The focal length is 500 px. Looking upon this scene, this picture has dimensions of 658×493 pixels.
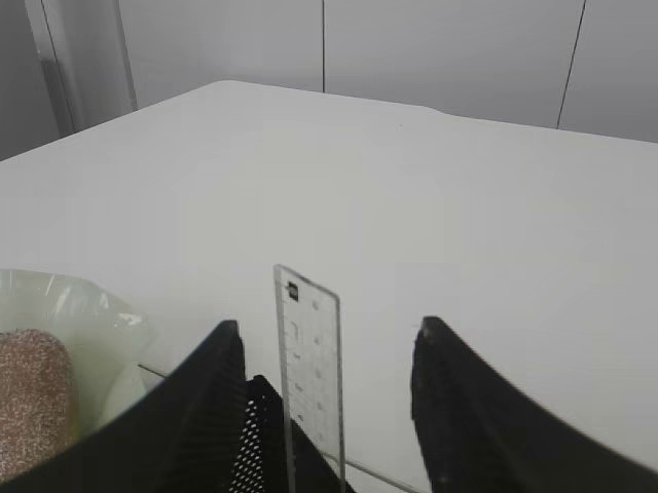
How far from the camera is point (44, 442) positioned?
8.68 inches

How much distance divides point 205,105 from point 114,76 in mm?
492

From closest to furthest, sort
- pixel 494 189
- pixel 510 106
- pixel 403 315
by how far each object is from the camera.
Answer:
pixel 403 315 < pixel 494 189 < pixel 510 106

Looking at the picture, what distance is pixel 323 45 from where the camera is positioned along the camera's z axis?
861 mm

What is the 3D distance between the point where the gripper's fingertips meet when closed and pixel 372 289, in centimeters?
26.8

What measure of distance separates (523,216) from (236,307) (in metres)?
0.284

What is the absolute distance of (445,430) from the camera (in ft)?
0.301

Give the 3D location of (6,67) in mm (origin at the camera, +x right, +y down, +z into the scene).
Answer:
(-741, -365, 1162)

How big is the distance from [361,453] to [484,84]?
644 millimetres

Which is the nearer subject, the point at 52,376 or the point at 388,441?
the point at 52,376

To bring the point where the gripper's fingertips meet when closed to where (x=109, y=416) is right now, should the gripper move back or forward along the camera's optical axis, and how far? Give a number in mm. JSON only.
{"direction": "forward", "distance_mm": 124}

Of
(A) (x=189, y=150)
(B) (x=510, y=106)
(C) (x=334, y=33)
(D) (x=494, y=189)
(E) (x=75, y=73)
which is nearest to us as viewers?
(D) (x=494, y=189)

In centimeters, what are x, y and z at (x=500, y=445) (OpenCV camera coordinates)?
(2.3, 3.0, 6.9)

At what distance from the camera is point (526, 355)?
1.058ft

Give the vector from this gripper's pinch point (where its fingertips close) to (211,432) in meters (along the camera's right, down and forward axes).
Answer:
(-0.020, 0.010, -0.033)

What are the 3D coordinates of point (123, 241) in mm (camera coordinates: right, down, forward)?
(-188, 14, 461)

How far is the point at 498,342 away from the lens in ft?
1.094

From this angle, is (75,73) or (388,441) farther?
(75,73)

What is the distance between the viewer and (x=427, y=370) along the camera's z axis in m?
0.103

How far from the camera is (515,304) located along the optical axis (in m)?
0.367

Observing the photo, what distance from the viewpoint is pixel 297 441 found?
0.150 metres

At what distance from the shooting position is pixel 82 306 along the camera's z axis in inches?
12.06

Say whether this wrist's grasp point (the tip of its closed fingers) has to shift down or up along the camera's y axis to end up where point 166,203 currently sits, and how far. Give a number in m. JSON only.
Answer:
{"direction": "up", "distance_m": 0.049}

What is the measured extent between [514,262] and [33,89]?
1.255m

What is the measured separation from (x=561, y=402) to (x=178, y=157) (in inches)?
19.98

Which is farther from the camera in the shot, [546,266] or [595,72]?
[595,72]

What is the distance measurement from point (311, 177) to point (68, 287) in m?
0.308
